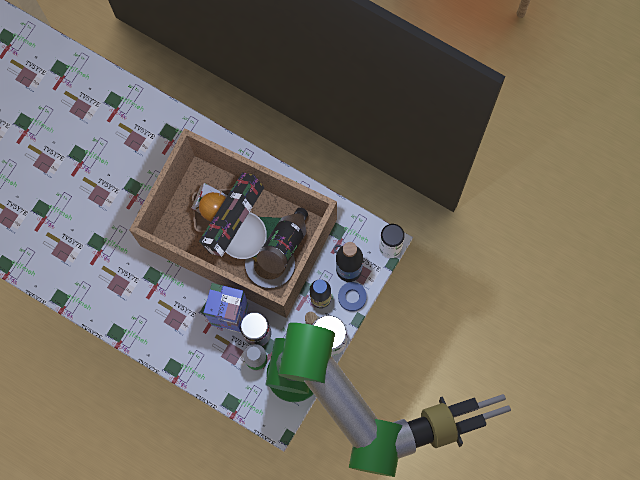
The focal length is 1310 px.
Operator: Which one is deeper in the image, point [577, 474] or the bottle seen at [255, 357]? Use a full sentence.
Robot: Seen from the camera, of the bottle seen at [255, 357] and point [577, 474] the further one is point [577, 474].
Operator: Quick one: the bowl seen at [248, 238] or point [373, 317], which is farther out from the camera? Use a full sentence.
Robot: Between the bowl seen at [248, 238] and point [373, 317], the one that lies farther from the camera is point [373, 317].
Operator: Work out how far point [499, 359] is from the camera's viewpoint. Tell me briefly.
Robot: The camera sees point [499, 359] at a depth of 3.87m.
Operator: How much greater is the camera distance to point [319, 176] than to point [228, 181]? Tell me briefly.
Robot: The depth of point [319, 176] exceeds that of point [228, 181] by 0.93m.
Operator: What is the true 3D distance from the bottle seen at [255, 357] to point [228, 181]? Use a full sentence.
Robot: The distance from the bottle seen at [255, 357] to point [228, 181] is 0.45m.
